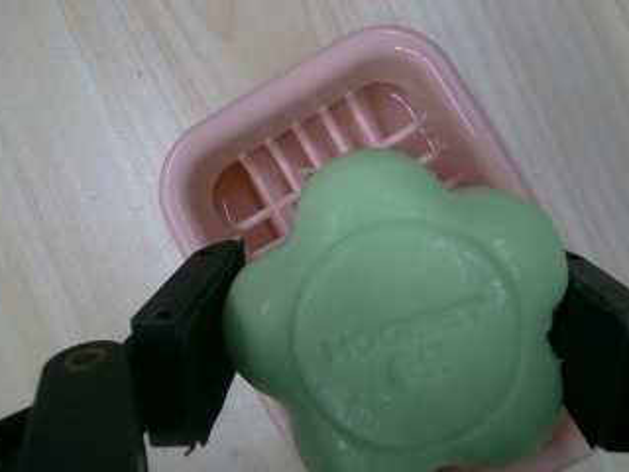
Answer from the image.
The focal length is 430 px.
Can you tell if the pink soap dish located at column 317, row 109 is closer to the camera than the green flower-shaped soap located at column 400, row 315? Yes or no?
no
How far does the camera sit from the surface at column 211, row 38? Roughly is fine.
approximately 147mm
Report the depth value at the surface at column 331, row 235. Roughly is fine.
approximately 71mm
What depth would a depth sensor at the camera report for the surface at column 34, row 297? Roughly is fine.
approximately 154mm
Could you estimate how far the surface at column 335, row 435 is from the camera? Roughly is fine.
approximately 71mm
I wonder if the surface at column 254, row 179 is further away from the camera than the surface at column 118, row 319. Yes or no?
no
